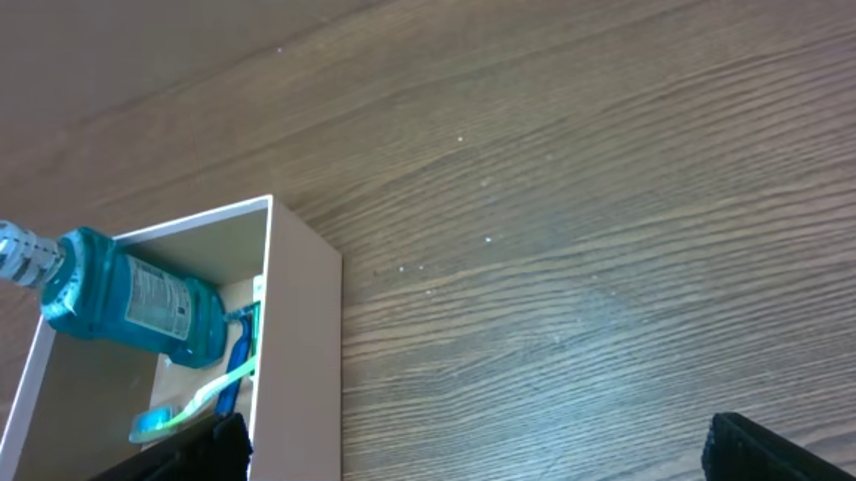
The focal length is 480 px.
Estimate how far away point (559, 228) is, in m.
0.38
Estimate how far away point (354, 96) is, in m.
0.50
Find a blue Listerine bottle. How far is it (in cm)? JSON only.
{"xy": [113, 298], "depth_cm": 32.4}
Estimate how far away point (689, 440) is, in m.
0.29
